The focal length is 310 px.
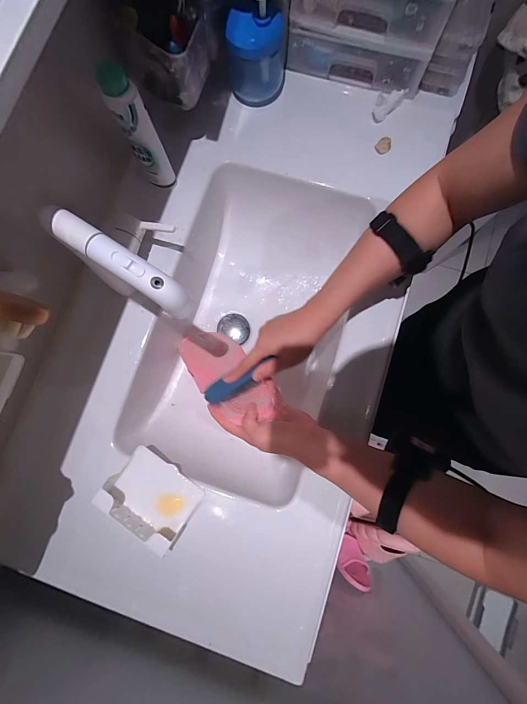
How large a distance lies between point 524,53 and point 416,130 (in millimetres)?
224

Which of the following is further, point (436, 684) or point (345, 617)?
point (345, 617)

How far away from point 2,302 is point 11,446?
240mm

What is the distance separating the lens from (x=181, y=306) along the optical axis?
0.986 ft

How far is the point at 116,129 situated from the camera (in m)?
0.46

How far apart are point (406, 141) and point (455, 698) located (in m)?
1.01

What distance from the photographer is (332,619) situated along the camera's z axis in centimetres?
72.5

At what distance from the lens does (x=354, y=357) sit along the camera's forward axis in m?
0.47

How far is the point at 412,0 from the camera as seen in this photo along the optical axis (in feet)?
1.40

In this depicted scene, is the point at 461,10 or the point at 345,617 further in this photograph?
the point at 345,617

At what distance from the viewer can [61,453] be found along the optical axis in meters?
0.46

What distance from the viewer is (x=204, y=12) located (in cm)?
42.9

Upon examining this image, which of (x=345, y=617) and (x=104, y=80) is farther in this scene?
(x=345, y=617)

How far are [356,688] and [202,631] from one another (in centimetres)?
41.7

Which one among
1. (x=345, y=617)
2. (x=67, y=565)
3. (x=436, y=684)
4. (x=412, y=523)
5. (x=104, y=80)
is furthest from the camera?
(x=345, y=617)

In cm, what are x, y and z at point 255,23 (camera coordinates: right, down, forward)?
(-1.1, -46.9, 44.0)

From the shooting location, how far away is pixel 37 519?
0.44 metres

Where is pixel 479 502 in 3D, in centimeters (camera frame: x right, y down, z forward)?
(20.2, 14.1, 28.8)

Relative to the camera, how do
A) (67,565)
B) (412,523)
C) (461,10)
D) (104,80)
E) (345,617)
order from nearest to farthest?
(412,523) → (104,80) → (67,565) → (461,10) → (345,617)

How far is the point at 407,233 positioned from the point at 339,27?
0.41 meters

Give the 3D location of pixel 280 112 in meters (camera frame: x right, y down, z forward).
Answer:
(0.031, -0.424, 0.546)

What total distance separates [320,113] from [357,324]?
1.280 ft

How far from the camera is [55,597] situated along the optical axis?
0.42 metres
